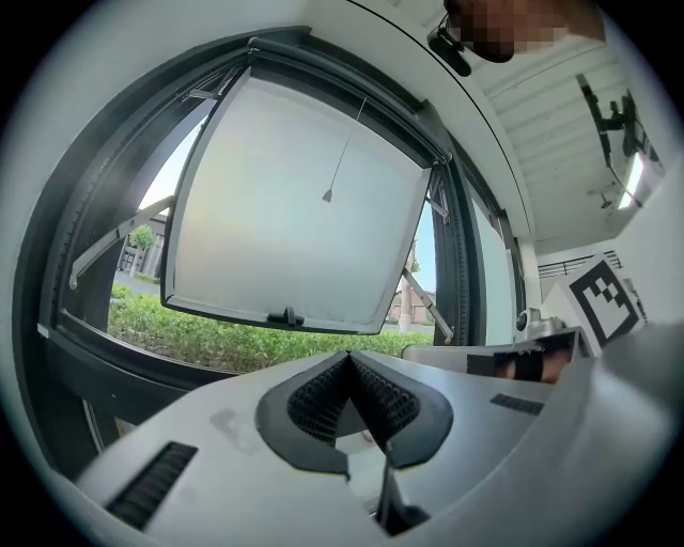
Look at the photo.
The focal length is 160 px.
greater camera distance (point [421, 234], point [459, 325]) ... Point [421, 234].
line length point [269, 160] to point [220, 214] ... 8.3 inches.
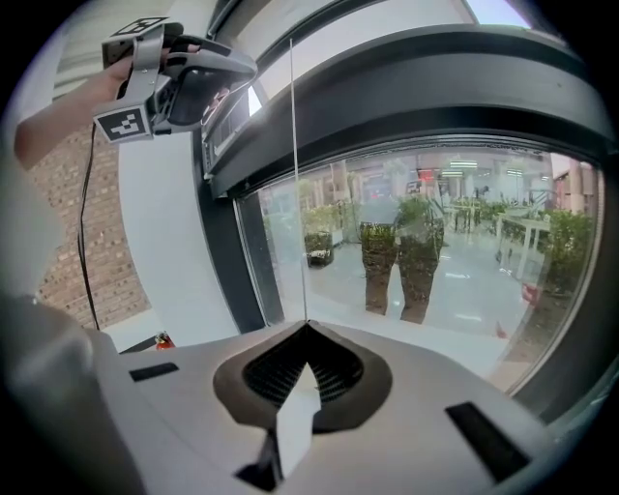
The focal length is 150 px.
greater camera distance (point [401, 136], point [264, 184]) ... Point [264, 184].
line length point [264, 184] to point [210, 184] ... 9.0 inches.
